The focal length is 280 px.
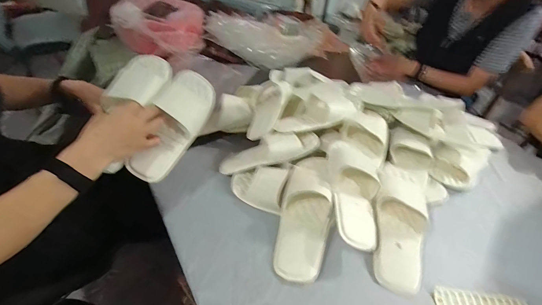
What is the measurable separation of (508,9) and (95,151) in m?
1.311

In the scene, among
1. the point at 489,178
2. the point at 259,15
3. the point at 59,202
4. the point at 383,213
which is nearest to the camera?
the point at 59,202

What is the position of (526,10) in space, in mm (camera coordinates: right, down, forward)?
(850, -473, 923)

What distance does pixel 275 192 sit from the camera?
0.578 m

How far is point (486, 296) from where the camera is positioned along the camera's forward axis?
49.4 centimetres

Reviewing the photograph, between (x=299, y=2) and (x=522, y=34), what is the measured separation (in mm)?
2041

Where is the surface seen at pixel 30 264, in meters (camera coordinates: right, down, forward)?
(-0.535, 0.249, 0.616)

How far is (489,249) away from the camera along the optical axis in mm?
562

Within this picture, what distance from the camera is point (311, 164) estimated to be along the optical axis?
60.6 cm

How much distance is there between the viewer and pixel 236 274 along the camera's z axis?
48.3 centimetres

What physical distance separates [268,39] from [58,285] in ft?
3.142

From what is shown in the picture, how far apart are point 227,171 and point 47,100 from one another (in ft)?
1.987

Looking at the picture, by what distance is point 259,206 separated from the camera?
0.571 meters

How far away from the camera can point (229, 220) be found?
56.5cm

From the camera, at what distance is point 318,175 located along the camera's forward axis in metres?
0.580

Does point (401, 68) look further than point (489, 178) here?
Yes

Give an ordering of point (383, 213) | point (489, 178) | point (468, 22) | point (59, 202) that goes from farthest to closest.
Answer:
1. point (468, 22)
2. point (489, 178)
3. point (383, 213)
4. point (59, 202)

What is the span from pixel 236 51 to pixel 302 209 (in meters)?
0.663

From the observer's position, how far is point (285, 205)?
0.555m

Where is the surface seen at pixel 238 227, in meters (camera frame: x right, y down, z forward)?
(-0.064, 0.150, 0.550)

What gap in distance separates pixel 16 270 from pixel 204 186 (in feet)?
1.440

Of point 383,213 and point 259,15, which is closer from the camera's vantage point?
point 383,213

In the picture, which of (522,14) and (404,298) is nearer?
(404,298)
